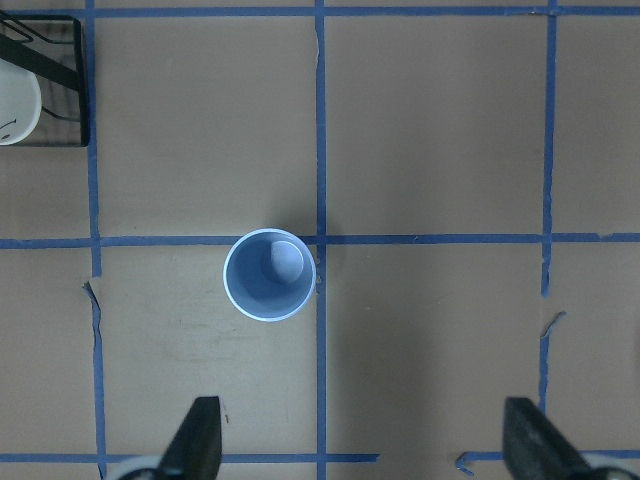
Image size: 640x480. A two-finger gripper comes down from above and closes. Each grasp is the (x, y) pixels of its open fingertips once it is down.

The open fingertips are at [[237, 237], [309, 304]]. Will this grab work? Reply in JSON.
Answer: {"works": true}

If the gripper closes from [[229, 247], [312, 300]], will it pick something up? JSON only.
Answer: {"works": true}

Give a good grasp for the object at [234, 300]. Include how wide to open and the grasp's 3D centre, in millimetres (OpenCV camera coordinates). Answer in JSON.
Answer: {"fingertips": [[234, 239], [309, 305]], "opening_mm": 90, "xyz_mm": [-48, 31, 420]}

